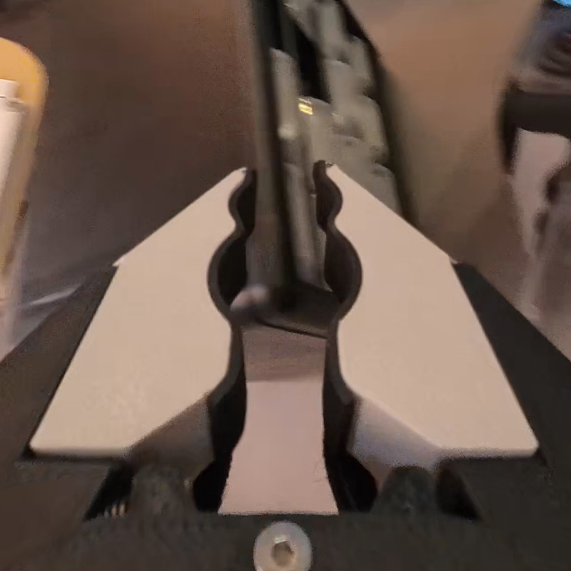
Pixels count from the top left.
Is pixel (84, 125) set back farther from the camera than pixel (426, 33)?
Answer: no
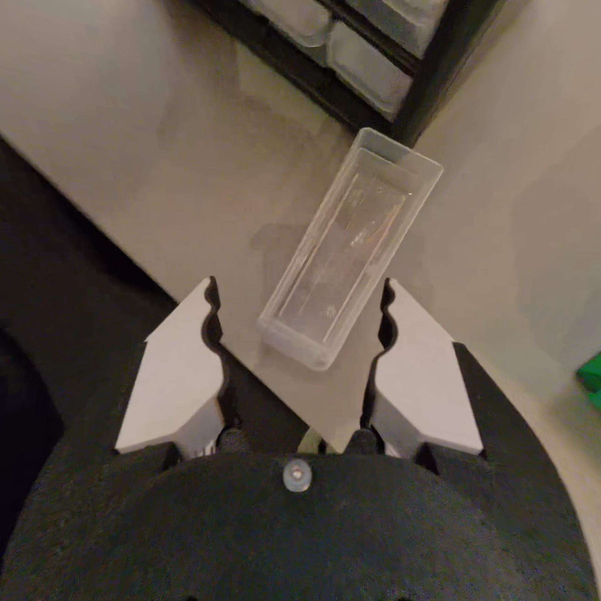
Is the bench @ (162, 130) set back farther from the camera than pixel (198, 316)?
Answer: yes
